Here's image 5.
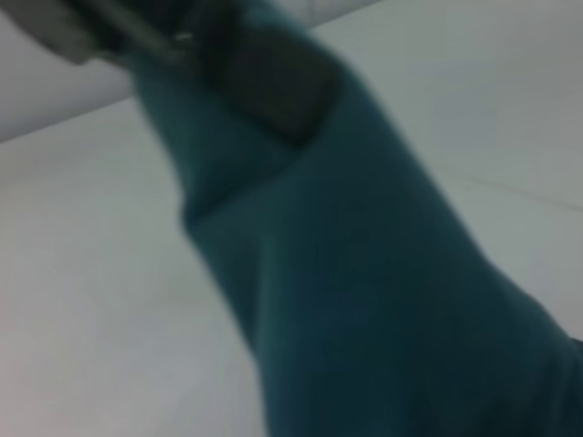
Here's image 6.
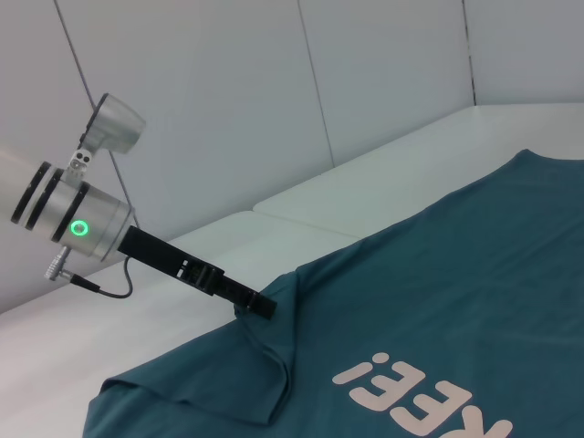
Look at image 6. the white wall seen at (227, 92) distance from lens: 93.0 centimeters.
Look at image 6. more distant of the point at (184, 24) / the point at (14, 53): The point at (184, 24).
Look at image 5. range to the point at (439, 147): 51.5 centimeters.
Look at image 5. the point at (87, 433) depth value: 31.6 centimeters.
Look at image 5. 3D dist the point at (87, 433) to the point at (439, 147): 30.5 centimeters.
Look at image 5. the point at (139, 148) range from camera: 59.2 centimeters.
